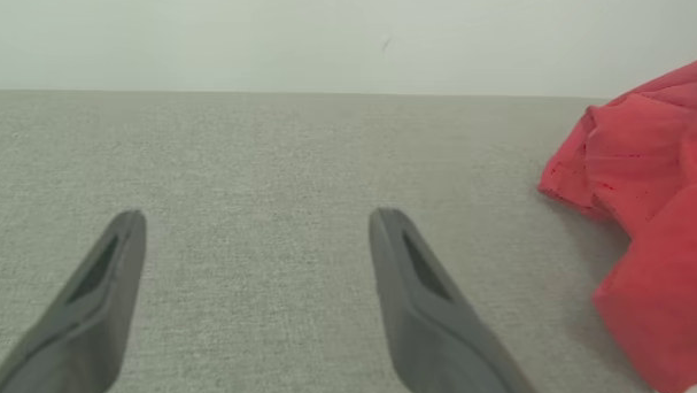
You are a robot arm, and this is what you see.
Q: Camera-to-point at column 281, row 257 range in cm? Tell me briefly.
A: Roughly 27.3 cm from the viewpoint.
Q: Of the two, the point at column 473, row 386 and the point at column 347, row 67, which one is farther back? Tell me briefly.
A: The point at column 347, row 67 sits farther back.
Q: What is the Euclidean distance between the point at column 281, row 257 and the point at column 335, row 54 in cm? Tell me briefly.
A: Estimated: 43.8 cm.
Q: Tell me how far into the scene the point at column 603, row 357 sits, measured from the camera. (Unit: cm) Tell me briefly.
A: Depth: 26.2 cm.
